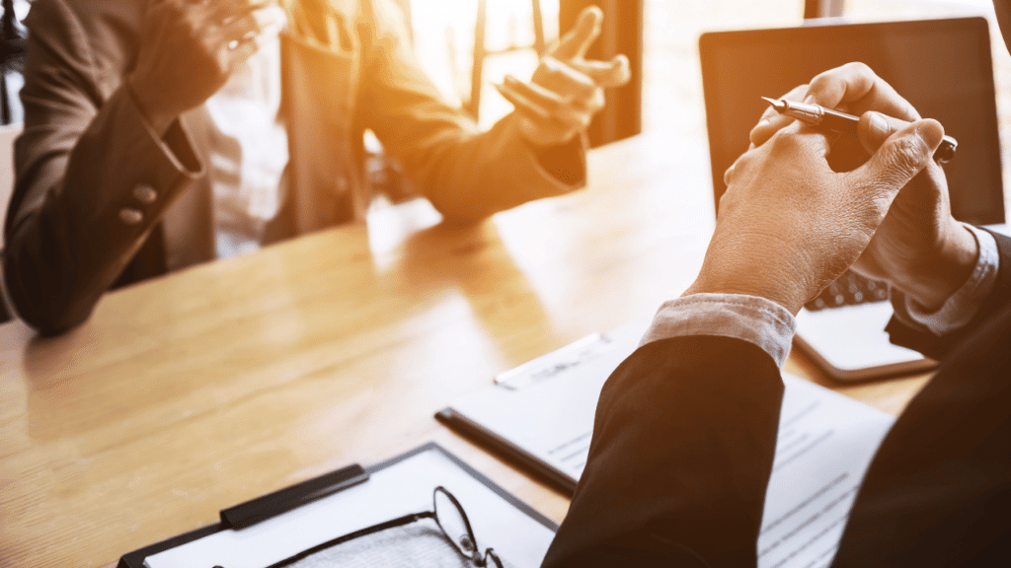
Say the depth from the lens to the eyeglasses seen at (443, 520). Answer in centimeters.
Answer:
62.3
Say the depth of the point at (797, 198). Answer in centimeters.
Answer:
54.3
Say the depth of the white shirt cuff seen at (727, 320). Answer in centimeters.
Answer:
51.4
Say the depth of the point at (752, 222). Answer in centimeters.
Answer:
54.6
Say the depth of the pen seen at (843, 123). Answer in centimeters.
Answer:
57.6
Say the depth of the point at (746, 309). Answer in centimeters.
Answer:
51.4
